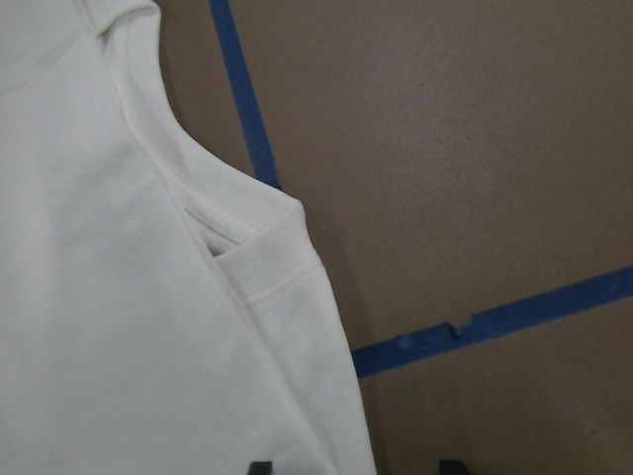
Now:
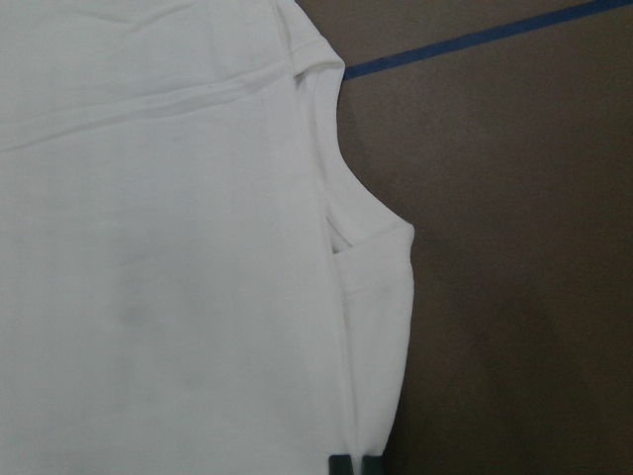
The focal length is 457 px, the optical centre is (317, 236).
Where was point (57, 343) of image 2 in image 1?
out of view
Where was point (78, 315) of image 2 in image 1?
out of view
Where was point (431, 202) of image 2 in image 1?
out of view
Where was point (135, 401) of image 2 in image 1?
out of view
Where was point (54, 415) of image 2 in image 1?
out of view
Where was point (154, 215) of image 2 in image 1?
out of view
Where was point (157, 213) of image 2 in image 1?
out of view
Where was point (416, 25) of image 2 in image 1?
out of view
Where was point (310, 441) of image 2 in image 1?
out of view
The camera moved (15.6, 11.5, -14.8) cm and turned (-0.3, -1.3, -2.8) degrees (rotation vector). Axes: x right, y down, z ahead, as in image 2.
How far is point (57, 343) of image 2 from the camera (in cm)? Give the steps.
Same point in image 1: out of view, so can't triangulate
Depth by eye ≈ 25.8 cm
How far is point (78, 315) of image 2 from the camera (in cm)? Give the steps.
Same point in image 1: out of view, so can't triangulate
Depth by eye ≈ 26.3 cm
